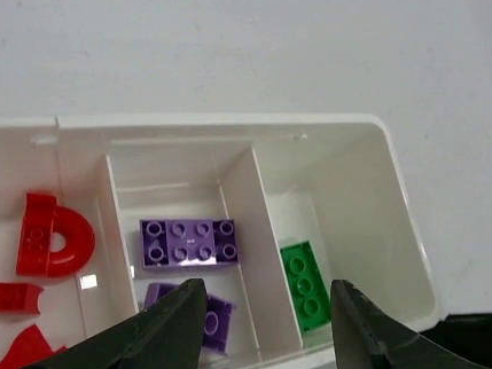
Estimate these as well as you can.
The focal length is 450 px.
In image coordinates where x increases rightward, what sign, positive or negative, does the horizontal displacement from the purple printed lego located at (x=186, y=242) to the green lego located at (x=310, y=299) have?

positive

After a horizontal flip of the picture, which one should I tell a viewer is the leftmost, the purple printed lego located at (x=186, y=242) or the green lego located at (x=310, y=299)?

the green lego

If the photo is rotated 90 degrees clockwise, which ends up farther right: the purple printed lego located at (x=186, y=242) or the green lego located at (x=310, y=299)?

the purple printed lego

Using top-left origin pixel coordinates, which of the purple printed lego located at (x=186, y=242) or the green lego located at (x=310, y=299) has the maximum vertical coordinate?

the green lego

